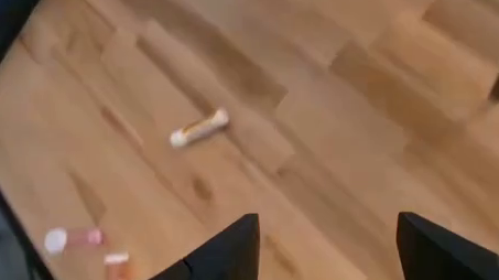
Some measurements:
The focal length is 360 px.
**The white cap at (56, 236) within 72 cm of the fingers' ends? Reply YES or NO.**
YES

